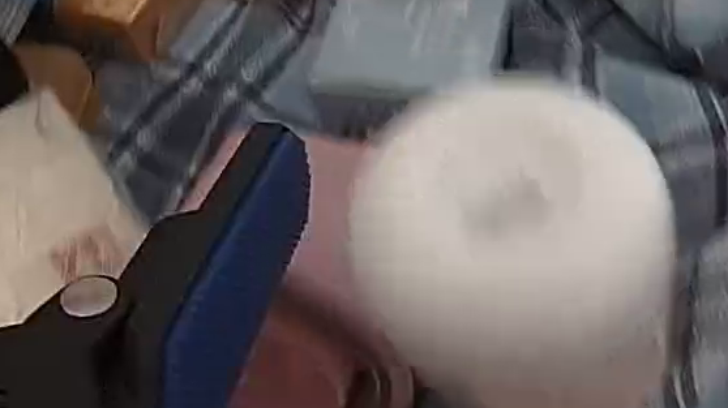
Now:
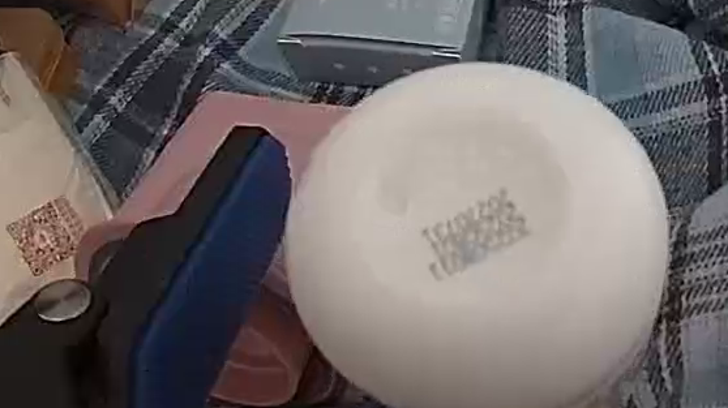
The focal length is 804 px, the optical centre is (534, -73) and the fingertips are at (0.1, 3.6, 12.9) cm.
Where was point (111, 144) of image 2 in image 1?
[140, 179]
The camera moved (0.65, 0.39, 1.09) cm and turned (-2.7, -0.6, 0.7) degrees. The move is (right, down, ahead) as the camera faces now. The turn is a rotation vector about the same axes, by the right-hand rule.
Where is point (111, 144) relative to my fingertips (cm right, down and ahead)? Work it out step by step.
In image 1: (140, 179)
Lens distortion: too large to triangulate
Depth by eye ≈ 18.0 cm
Right of the camera ≈ -10.8 cm
Down from the camera ≈ 5.6 cm
Offset = (right, down, depth) - fingertips = (-10.8, 5.6, 18.0) - (0.1, 3.6, 12.9) = (-10.9, 2.0, 5.1) cm
If I closed now, would that point be between the fingertips? no
